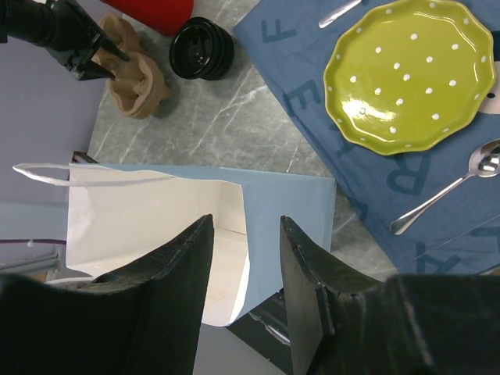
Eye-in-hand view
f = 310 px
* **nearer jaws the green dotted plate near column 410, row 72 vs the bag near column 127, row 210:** The bag.
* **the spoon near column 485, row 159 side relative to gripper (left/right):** Right.
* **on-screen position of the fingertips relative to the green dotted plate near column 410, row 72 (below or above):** Below.
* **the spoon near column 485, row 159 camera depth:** 35.3 centimeters.
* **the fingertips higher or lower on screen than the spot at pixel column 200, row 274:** Higher.
